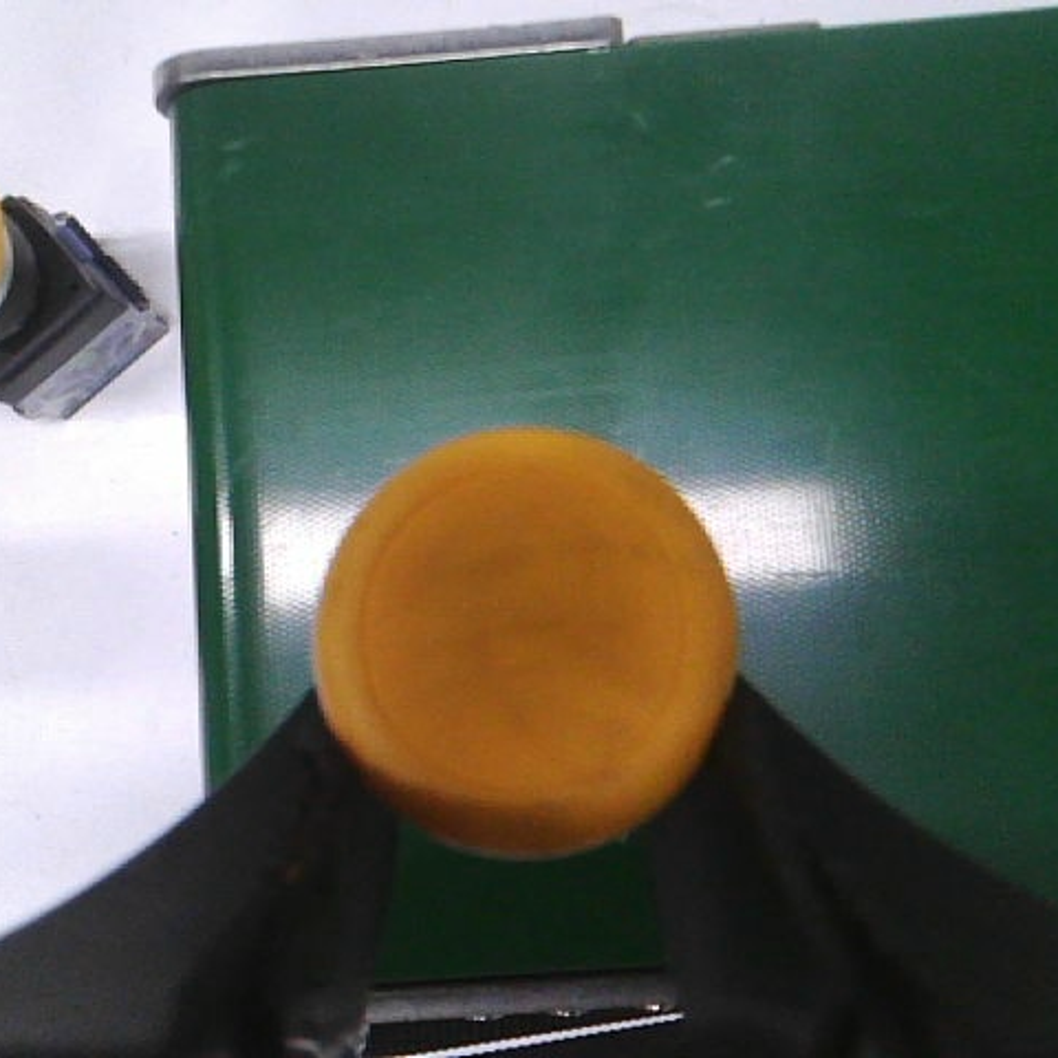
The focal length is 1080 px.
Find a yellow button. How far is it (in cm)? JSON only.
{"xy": [527, 618], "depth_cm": 9.7}
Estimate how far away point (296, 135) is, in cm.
18.3
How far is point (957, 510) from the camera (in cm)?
17.4
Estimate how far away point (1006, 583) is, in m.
0.173
